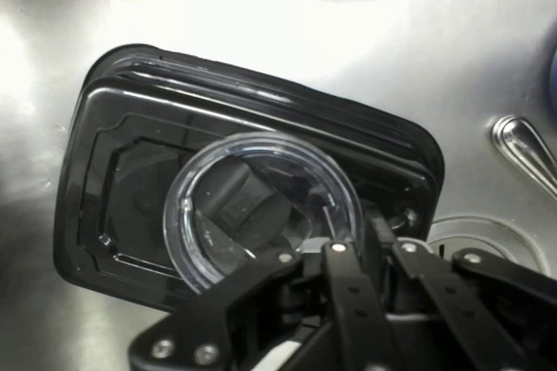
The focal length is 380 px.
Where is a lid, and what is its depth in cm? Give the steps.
Position in the image: (262, 196)
Edge pixels: (164, 230), (343, 172)
Apparent size = √((343 - 164)² + (230 - 172)²) = 188 px
Physical size ≈ 9.1 cm
Distance from the camera = focal length · physical size / apparent size = 380 · 9.1 / 188 = 18.4 cm
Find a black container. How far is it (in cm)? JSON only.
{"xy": [167, 101], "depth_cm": 17.3}
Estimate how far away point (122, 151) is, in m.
0.183
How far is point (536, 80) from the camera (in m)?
0.212
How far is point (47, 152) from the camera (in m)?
0.225
